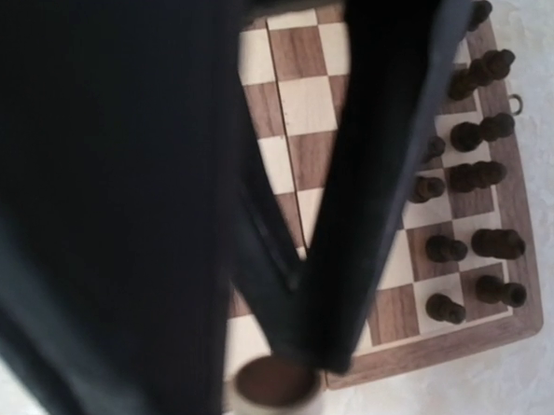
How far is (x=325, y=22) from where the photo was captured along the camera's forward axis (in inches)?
10.26

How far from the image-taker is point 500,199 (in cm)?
27.2

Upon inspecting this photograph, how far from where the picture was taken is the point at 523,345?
29.8 cm

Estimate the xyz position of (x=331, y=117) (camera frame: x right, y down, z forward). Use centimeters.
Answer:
(3.0, -4.9, 25.9)

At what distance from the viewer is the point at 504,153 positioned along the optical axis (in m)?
0.273

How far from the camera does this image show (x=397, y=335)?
0.261m

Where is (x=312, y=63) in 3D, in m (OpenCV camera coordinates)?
(0.020, -0.080, 0.259)

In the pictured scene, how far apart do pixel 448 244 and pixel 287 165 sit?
96mm

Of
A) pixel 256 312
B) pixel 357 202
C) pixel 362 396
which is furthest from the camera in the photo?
pixel 362 396

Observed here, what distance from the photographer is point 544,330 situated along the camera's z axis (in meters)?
0.300

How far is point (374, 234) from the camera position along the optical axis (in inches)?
2.52

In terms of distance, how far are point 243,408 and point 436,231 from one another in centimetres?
21.7

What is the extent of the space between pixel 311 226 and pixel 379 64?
0.204m

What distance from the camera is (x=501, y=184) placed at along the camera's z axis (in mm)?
272

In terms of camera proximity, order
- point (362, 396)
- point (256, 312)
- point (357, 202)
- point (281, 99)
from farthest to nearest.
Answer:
point (362, 396)
point (281, 99)
point (256, 312)
point (357, 202)

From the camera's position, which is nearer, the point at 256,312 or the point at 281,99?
the point at 256,312

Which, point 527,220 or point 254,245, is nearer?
point 254,245

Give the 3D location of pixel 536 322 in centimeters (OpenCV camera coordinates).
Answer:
(16.3, 7.2, 27.3)

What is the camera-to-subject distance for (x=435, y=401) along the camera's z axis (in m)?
0.289

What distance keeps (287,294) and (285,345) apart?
1.0 cm

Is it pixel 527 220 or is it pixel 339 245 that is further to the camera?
pixel 527 220

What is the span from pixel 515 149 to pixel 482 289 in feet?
0.291
